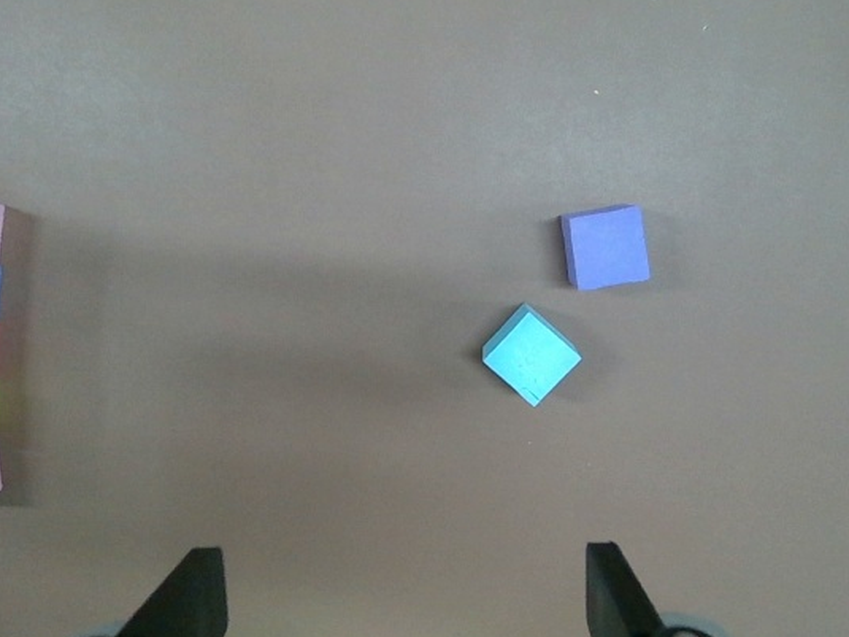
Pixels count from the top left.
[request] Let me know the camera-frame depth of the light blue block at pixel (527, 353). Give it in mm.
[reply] Approximately 524 mm
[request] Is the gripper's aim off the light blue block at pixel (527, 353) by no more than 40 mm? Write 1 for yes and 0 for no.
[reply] 0
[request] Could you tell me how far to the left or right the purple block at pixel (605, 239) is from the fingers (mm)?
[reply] 142 mm to the right
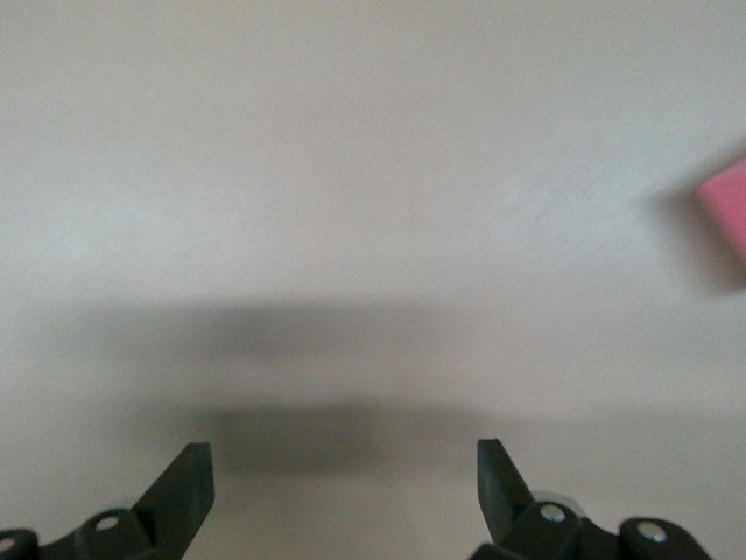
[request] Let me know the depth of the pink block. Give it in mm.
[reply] Approximately 205 mm
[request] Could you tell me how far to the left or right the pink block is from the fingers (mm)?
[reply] 172 mm to the right
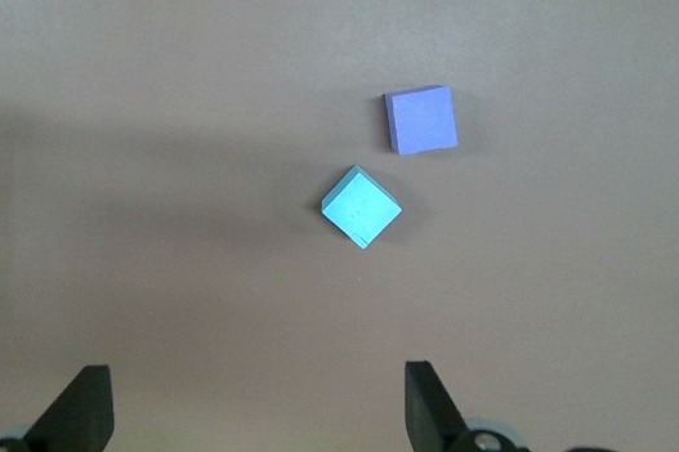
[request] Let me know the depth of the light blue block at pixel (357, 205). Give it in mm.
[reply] Approximately 523 mm
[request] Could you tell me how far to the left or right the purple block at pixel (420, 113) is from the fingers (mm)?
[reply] 142 mm to the right
